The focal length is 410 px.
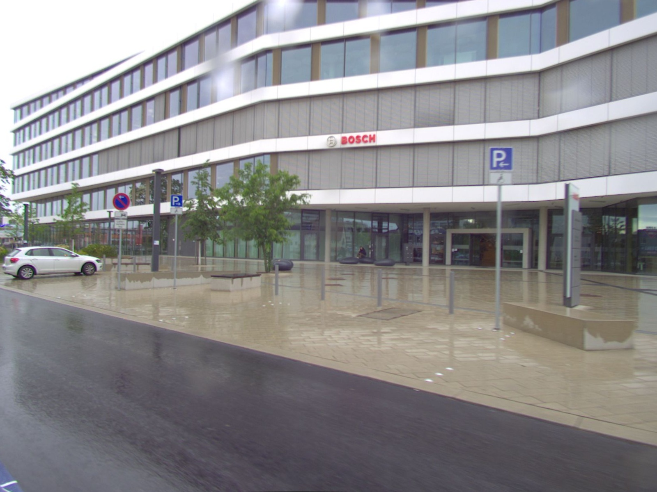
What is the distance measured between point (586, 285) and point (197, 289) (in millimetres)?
28184

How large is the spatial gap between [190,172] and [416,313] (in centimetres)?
3657

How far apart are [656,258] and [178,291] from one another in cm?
2601

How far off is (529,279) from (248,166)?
22466mm

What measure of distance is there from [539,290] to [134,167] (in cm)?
4280

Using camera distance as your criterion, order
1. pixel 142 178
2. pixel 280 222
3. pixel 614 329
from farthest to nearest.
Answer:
pixel 142 178 → pixel 280 222 → pixel 614 329

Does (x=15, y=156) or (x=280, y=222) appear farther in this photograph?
(x=15, y=156)

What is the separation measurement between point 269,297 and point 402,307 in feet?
13.0

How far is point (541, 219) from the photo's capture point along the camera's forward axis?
30.7 metres

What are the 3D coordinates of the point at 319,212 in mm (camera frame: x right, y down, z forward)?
(-810, -2882, 36298)

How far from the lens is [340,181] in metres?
31.8

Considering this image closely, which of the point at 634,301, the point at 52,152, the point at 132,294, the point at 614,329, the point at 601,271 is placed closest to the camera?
the point at 614,329

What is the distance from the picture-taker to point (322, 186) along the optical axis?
32192 millimetres

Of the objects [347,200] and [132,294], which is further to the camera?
[347,200]

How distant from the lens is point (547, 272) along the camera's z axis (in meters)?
28.3

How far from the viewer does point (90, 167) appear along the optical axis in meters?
53.1

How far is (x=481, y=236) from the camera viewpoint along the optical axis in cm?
3654

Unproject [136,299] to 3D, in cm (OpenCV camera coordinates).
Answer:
(-557, 151, 1151)

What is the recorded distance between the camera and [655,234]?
24.6m

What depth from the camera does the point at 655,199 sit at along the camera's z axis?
2467 cm

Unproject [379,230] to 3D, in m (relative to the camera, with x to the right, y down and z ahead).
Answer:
(5.25, -1.60, 42.83)

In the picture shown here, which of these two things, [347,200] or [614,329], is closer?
[614,329]

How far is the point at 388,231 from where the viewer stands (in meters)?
37.7
